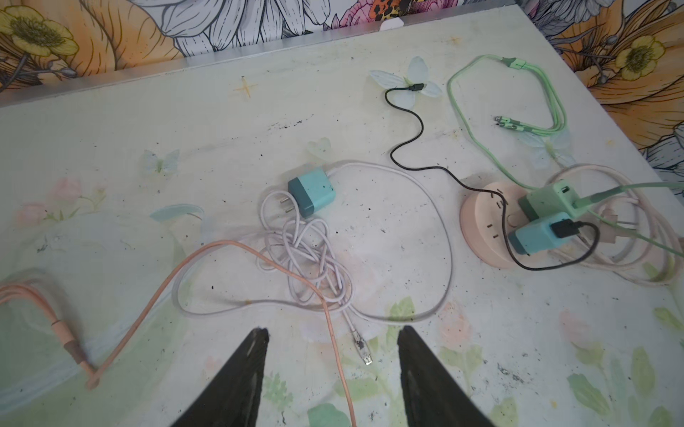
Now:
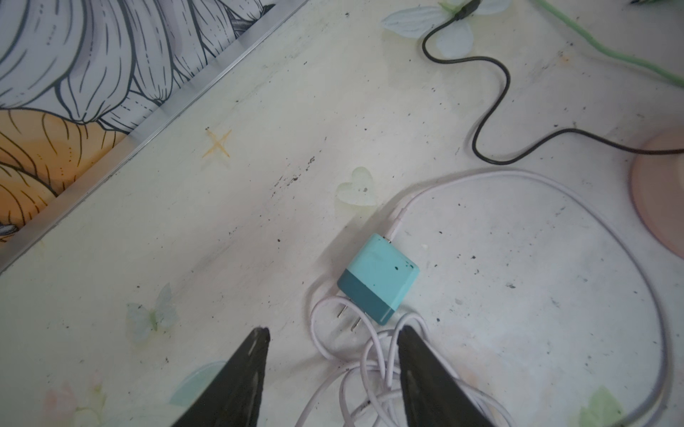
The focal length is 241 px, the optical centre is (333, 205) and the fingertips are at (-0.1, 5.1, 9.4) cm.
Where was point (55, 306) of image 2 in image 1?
[92, 131]
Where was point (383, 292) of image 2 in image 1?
[311, 194]
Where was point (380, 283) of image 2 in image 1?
[311, 189]
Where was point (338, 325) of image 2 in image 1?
[278, 212]
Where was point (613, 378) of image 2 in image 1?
[416, 295]
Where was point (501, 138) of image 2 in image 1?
[407, 157]
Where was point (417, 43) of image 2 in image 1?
[383, 91]
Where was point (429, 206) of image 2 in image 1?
[356, 174]
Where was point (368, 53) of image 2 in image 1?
[355, 83]
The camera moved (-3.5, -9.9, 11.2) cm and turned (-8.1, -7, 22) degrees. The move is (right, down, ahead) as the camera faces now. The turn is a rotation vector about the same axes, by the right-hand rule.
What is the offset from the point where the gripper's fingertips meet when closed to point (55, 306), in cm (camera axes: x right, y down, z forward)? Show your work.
Match in image 1: (92, 131)
Lens distortion: small, but non-square pixels can throw off triangulation
Depth by eye ≈ 20.9 cm
Right of the camera ≈ -24.2 cm
Down from the camera ≈ 8.3 cm
From the fingertips = (right, down, depth) - fingertips = (-24.2, 8.3, 20.9) - (-0.1, 5.1, 9.4) = (-24.1, 3.2, 11.5) cm
If I closed now, would that point be between the fingertips? no
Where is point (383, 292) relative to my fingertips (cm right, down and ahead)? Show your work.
Match in image 1: (311, 194)
Lens distortion: small
Corrected for the turn = (311, 194) rotated by (8.1, 7, -22) degrees = (331, 164)
Disparity in y = 164 - 292 = -128 px
Pixels from centre = 164 - 205 = -41 px
Depth = (focal length × move down - pixels from centre × move ahead) / disparity = (241 × (-9.9) - (-41) × 11.2) / (-128) = (-2385.9 - (-459.2)) / (-128) = -1926.7 / (-128) = 15.1 cm
Right of the camera ≈ 3.1 cm
Down from the camera ≈ 5.1 cm
From the fingertips = (right, down, depth) - fingertips = (3.1, 5.1, 15.1) - (-0.1, 5.1, 9.4) = (3.2, 0.0, 5.7) cm
If I closed now, would that point be between the fingertips? no
